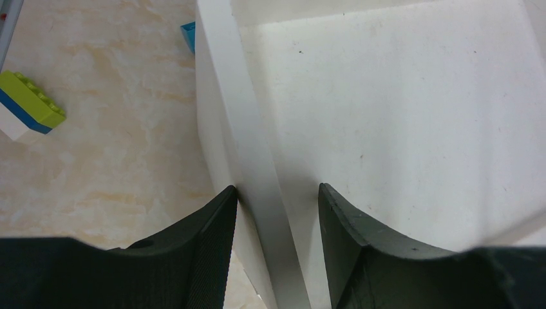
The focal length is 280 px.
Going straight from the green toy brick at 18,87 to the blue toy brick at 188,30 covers 20.2 cm.
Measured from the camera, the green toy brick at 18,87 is 30.0 cm away.
